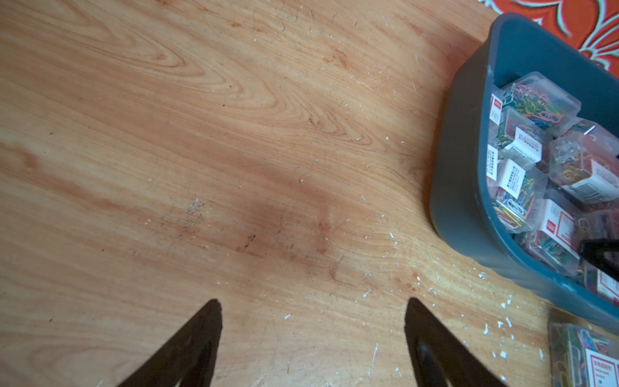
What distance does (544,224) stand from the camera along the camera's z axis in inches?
8.13

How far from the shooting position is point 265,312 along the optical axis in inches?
6.12

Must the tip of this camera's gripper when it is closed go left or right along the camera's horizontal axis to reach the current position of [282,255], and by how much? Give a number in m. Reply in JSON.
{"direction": "left", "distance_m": 0.024}

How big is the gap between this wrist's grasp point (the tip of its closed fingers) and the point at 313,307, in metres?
0.077

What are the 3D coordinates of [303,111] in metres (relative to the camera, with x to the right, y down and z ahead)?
(-0.009, -0.068, 0.208)

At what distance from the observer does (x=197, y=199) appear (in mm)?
164

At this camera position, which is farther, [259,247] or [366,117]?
[366,117]

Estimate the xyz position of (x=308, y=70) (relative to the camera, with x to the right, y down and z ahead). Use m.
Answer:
(-0.005, -0.111, 0.222)

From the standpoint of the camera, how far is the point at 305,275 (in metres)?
0.169

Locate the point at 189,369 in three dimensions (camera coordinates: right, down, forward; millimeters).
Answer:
(-44, 61, 77)

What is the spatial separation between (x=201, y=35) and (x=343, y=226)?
211mm

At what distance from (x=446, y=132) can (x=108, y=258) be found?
29.1 cm

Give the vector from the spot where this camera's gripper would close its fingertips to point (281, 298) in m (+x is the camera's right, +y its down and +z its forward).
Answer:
(-0.023, 0.027, 0.065)

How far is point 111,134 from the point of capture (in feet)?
0.528

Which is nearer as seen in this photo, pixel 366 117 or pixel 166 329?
pixel 166 329

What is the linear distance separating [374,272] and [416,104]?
0.181m

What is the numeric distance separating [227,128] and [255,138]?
2.4 centimetres

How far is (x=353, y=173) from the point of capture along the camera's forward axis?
0.668ft

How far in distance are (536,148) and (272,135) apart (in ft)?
0.923

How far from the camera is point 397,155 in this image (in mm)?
222

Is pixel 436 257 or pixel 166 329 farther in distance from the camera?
pixel 436 257

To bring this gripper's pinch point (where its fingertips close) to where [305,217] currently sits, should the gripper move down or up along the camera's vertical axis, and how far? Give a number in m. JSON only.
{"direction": "up", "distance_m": 0.027}

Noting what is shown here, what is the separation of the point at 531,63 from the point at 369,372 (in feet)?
1.121

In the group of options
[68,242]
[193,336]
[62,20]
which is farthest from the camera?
[62,20]

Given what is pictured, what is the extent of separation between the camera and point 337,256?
179 millimetres

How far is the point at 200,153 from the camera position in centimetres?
17.3

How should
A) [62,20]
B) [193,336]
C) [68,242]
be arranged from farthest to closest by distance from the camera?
1. [62,20]
2. [68,242]
3. [193,336]
